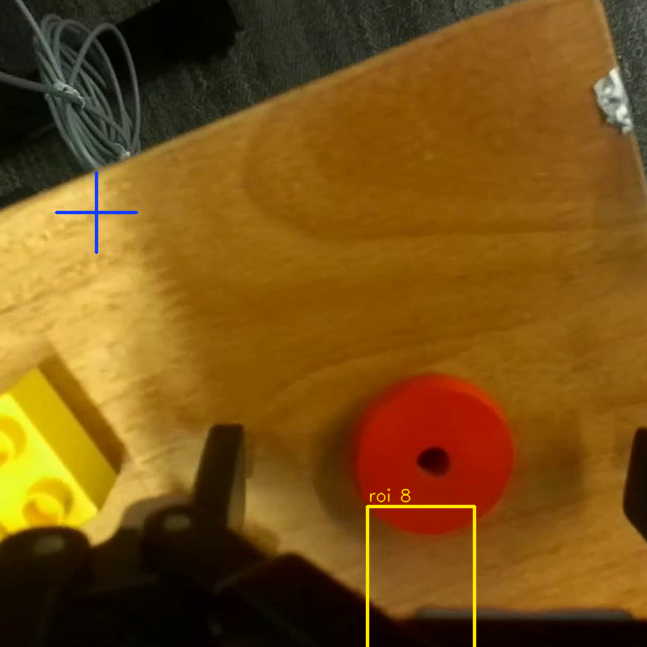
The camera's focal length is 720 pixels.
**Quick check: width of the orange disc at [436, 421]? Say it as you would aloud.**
Four centimetres

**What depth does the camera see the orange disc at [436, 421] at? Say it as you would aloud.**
Sixteen centimetres

